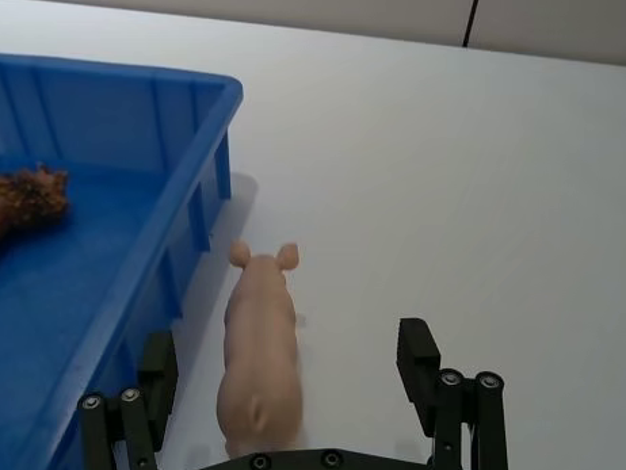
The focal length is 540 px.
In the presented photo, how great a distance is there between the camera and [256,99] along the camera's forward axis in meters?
0.42

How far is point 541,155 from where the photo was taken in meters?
0.39

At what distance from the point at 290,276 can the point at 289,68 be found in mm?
244

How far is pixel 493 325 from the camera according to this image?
273 mm

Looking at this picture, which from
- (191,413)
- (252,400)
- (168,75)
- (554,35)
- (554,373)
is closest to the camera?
(252,400)

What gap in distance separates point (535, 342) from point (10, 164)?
32.9 cm

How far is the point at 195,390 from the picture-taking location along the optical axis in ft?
0.77

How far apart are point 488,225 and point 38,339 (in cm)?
25.5

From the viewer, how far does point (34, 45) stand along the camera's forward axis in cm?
47.4

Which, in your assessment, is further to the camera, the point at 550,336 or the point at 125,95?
the point at 125,95

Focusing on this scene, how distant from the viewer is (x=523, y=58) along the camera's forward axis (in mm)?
494

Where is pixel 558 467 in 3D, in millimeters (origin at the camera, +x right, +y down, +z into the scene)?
(97, 92, 224)

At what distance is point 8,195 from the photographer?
27.6cm

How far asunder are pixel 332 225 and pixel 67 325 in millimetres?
155

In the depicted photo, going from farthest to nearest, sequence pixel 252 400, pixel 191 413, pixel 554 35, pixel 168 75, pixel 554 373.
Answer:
1. pixel 554 35
2. pixel 168 75
3. pixel 554 373
4. pixel 191 413
5. pixel 252 400

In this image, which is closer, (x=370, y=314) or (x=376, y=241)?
(x=370, y=314)

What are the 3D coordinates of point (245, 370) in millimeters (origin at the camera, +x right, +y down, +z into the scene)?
(-23, 46, 185)

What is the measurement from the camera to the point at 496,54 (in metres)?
0.50

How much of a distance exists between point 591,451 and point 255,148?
259 mm

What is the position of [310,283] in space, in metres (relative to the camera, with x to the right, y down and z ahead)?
(-0.001, 0.026, 0.286)

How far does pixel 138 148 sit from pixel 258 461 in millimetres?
255

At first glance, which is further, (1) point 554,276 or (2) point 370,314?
(1) point 554,276

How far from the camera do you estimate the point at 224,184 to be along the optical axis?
31.5 cm
